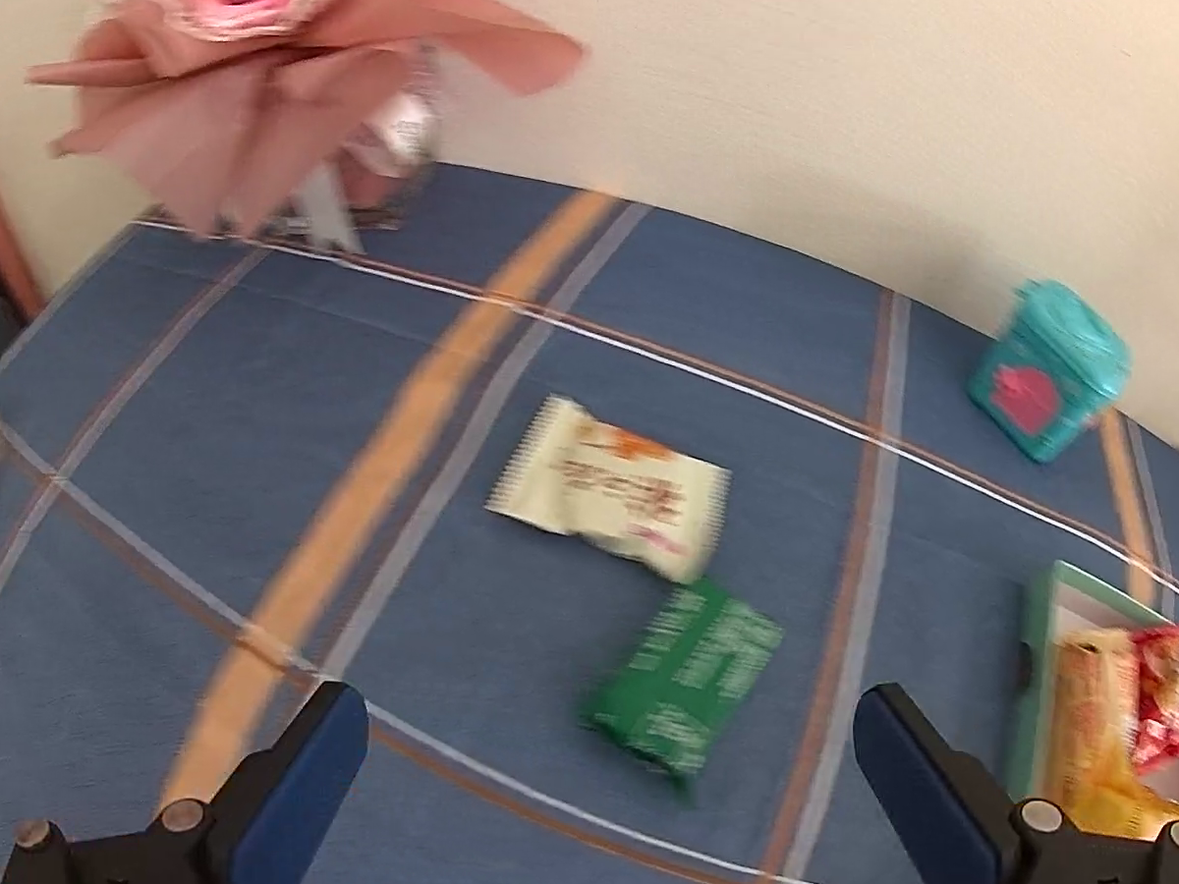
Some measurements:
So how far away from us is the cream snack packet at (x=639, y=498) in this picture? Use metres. 0.256 metres
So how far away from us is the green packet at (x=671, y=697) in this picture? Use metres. 0.209 metres
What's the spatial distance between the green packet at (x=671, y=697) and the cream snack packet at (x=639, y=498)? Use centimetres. 8.7 centimetres
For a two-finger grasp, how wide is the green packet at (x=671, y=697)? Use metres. 0.042 metres
